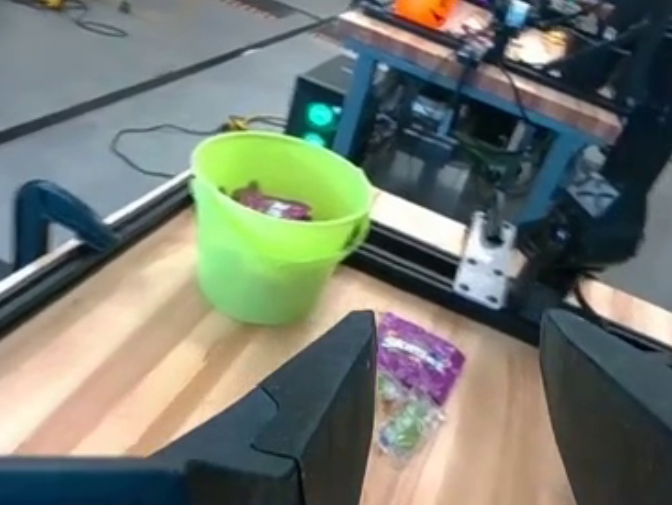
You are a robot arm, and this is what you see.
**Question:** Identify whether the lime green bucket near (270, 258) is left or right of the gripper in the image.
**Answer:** Left

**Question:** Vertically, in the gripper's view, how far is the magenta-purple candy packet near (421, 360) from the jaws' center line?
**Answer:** Down by 8.8in

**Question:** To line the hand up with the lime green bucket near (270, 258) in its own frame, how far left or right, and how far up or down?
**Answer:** Left by 4.5in; down by 4.3in

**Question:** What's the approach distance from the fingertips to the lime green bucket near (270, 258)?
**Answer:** 12.2in

